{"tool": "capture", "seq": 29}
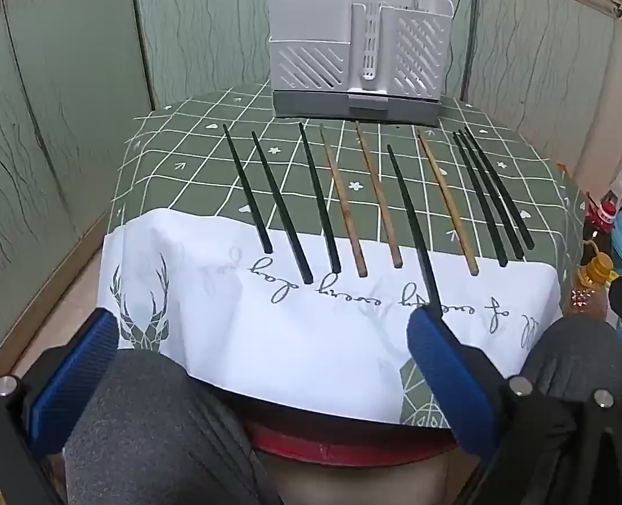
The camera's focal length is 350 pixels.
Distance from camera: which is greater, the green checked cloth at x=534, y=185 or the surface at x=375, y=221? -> green checked cloth at x=534, y=185
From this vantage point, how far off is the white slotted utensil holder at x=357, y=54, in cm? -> 39
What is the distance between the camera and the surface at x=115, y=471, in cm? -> 16
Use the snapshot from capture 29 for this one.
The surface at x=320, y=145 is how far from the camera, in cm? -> 40
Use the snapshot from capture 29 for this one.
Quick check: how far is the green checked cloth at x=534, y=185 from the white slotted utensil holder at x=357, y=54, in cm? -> 28
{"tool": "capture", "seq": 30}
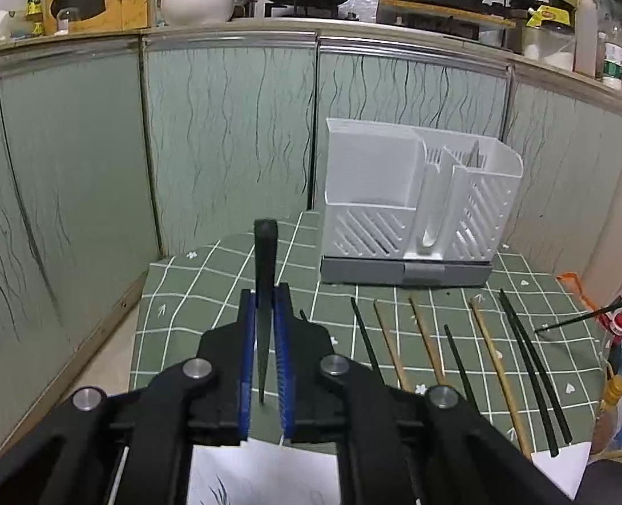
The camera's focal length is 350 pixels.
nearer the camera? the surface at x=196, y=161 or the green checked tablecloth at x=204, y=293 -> green checked tablecloth at x=204, y=293
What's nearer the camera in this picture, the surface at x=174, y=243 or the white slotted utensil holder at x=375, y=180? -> white slotted utensil holder at x=375, y=180
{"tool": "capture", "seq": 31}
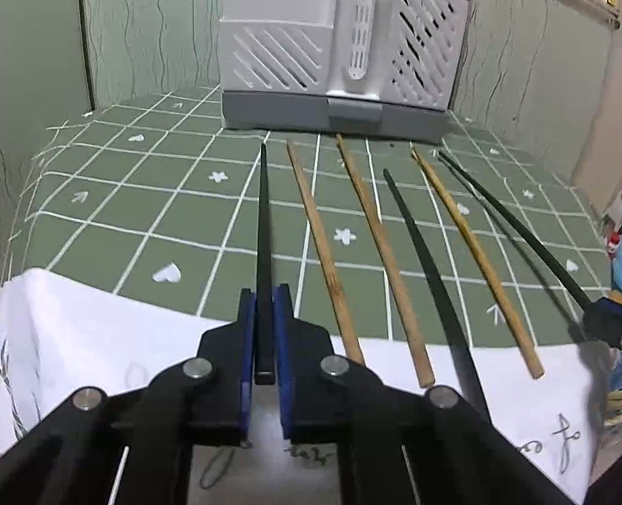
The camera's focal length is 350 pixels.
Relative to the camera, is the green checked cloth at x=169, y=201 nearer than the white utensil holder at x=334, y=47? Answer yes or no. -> Yes.
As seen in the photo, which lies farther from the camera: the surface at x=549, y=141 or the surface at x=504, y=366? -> surface at x=549, y=141
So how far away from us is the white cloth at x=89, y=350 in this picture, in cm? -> 14
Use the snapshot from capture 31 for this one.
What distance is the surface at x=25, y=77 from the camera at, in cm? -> 49
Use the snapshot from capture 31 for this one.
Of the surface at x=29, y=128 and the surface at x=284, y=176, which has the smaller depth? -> surface at x=284, y=176
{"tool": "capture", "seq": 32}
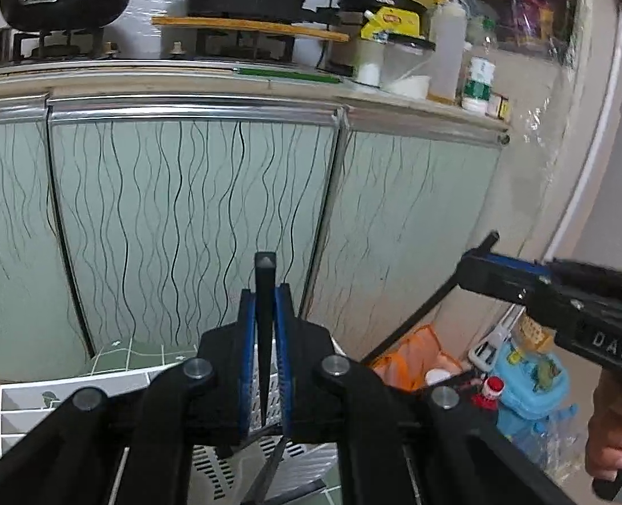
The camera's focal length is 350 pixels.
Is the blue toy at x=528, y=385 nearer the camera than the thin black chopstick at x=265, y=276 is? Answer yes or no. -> No.
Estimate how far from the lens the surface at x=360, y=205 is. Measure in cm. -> 62
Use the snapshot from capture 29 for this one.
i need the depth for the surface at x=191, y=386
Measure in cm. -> 24
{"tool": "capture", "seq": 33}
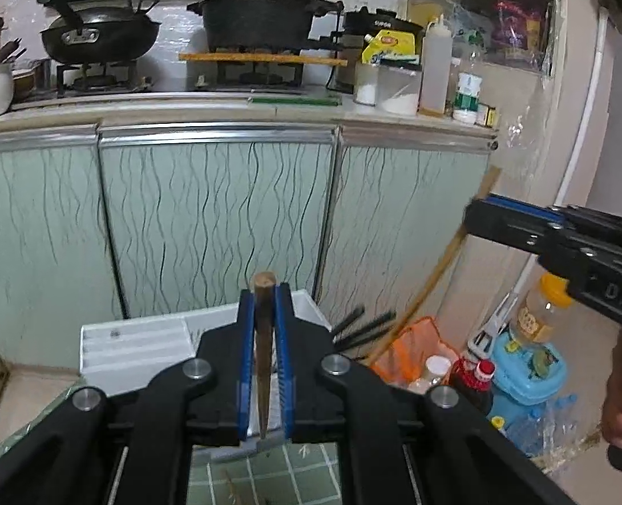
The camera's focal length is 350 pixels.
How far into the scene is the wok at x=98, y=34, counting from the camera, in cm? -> 54
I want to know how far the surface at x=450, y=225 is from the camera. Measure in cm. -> 86
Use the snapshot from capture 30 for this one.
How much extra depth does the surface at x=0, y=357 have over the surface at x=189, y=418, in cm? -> 38
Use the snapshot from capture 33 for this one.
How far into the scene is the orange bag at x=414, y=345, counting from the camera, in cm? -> 88
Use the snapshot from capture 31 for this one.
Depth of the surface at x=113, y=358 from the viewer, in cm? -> 14
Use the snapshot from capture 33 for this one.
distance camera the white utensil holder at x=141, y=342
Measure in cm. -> 28
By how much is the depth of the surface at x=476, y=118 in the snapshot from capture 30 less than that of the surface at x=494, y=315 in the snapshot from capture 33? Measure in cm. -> 14
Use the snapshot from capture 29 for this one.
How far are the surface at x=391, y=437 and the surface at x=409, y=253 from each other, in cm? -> 19
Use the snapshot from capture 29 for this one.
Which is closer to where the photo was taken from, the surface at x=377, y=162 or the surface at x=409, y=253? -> surface at x=409, y=253
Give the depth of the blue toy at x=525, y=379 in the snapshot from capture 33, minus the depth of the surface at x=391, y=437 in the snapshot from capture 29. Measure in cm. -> 44
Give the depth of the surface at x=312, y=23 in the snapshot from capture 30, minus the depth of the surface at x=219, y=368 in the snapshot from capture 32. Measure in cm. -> 56
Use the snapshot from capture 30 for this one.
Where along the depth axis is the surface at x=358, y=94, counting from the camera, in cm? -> 71
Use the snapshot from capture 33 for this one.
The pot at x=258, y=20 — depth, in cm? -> 67
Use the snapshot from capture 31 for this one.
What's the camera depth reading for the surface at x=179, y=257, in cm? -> 19
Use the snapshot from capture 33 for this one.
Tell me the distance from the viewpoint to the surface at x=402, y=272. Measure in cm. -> 88
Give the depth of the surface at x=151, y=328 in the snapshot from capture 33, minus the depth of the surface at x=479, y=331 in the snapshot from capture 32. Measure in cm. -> -52
